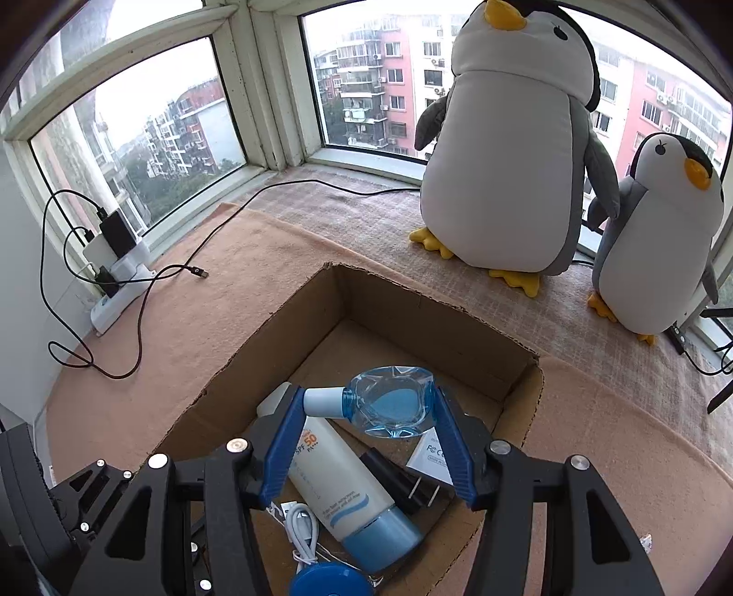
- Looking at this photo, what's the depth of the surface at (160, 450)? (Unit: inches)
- Estimated at 5.1 in.
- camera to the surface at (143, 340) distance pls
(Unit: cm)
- Its depth is about 26.5 cm.
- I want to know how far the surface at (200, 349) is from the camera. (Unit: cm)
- Looks like 24.9 cm.
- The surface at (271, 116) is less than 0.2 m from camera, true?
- No
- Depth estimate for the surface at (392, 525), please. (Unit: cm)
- Approximately 12.6 cm.
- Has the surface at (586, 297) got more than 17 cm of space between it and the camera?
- Yes
